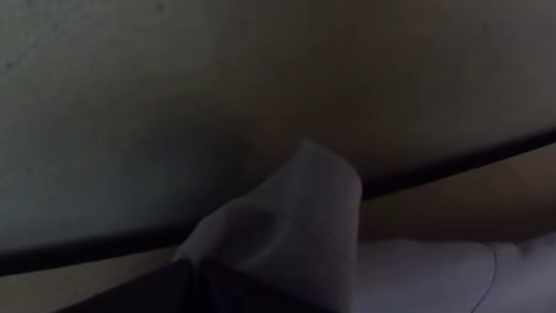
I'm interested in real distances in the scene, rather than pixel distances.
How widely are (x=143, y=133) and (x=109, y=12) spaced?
0.189ft

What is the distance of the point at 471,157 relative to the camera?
0.312m

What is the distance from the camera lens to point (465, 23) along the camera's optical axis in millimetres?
187

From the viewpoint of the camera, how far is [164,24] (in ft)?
0.429

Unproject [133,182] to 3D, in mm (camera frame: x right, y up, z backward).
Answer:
(-62, -11, -189)

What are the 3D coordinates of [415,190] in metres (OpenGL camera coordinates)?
(0.083, -0.020, -0.266)

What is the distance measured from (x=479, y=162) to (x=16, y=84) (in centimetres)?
29.4

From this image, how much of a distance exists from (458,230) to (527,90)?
0.102m

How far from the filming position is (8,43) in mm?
112

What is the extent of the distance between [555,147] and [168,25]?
337 millimetres

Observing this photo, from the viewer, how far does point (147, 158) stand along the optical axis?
180 mm

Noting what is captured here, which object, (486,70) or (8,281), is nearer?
(8,281)

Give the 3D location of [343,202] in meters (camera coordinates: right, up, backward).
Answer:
(0.020, -0.014, -0.138)

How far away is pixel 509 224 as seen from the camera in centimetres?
27.2

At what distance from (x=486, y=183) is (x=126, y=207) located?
0.229 metres

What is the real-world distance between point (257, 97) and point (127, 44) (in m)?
0.059

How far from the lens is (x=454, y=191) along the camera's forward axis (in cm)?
27.6

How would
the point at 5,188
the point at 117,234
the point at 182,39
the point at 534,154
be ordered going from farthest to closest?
the point at 534,154 → the point at 117,234 → the point at 5,188 → the point at 182,39

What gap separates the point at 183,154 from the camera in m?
0.187

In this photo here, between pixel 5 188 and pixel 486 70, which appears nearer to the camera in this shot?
pixel 5 188

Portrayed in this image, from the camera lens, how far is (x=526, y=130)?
32.1 cm

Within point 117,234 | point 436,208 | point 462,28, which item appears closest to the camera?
point 462,28

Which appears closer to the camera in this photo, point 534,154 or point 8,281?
point 8,281
